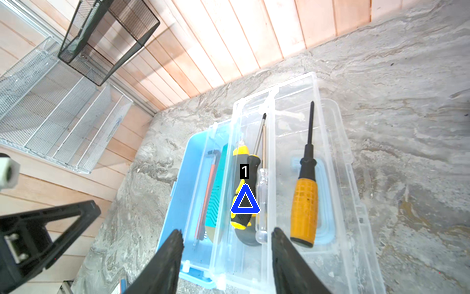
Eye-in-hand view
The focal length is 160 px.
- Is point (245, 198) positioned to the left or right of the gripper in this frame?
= right
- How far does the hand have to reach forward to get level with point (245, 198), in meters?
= 0.077
